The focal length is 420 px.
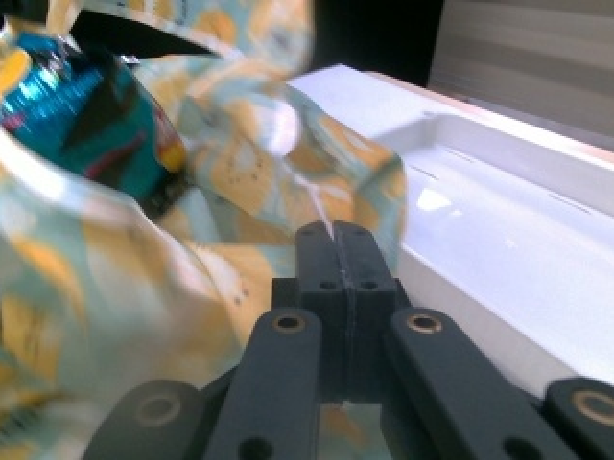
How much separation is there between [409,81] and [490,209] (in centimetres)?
121.8

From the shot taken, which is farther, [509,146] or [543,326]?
[509,146]

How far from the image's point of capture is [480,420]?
4.9cm

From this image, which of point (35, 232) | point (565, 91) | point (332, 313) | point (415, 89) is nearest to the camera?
point (332, 313)

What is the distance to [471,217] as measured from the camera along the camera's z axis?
357 mm

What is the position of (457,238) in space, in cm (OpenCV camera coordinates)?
(12.0, 0.7, 33.8)

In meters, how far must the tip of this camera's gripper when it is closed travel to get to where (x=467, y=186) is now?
0.320

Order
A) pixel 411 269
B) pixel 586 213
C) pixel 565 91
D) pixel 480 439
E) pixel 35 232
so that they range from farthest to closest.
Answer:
pixel 565 91 > pixel 586 213 > pixel 411 269 > pixel 35 232 > pixel 480 439

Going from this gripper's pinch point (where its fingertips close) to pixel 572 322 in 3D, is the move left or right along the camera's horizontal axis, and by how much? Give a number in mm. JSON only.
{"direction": "right", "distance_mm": 164}

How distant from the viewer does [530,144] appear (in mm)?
390

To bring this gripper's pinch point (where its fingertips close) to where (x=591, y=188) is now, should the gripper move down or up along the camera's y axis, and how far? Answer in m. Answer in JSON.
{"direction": "up", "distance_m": 0.041}

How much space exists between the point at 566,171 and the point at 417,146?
0.141 m

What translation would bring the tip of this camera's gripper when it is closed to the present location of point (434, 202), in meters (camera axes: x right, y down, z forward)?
(0.109, -0.031, 0.265)

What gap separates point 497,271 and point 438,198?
9.7cm

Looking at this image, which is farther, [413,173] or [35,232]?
[413,173]

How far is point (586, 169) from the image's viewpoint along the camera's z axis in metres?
0.359

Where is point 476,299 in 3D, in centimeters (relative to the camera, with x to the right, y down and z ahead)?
(9.5, 3.9, 23.5)

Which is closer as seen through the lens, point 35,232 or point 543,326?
point 35,232

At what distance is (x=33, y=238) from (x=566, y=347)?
0.922 feet

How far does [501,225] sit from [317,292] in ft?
1.026

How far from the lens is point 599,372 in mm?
242

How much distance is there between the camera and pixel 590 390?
0.056 meters

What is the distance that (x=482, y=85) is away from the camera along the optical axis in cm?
162.9

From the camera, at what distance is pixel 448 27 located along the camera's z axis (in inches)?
64.59

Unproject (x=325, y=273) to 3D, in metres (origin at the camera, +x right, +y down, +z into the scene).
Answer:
(0.004, 0.009, 0.084)

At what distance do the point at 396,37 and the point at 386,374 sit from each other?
1527 mm

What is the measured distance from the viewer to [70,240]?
0.336ft
